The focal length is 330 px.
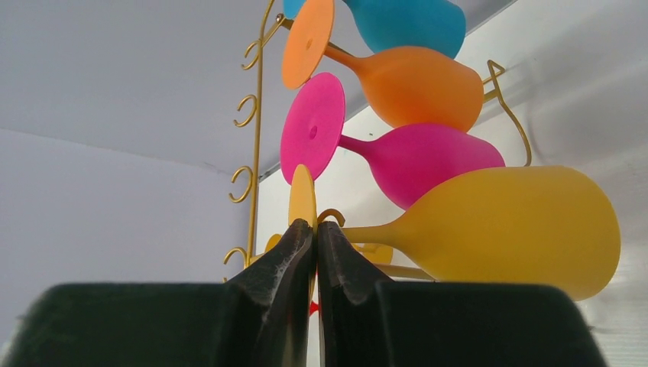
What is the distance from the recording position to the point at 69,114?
0.756 meters

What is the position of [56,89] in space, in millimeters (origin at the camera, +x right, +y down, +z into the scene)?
(-549, -191, 674)

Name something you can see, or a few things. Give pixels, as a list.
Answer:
- yellow wine glass (520,222)
- wine glass rack (258,130)
- pink glass (428,160)

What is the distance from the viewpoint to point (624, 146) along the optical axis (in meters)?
0.346

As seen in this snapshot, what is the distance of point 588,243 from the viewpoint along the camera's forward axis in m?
0.173

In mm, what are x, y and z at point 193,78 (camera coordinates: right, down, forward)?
(-257, -208, 660)

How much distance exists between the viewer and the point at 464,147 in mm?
253

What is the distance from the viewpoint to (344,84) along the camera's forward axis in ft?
2.251

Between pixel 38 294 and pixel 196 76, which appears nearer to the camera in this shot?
pixel 196 76

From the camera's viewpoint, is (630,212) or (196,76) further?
(196,76)

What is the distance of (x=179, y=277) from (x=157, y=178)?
29.6 cm

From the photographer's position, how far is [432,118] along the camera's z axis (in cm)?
27.5

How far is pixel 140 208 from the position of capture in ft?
3.027

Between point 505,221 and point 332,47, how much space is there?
17.7 cm

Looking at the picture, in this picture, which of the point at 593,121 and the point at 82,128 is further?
the point at 82,128

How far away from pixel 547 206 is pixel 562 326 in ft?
0.557

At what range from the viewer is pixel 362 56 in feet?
1.993

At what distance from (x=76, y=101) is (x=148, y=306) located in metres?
0.877
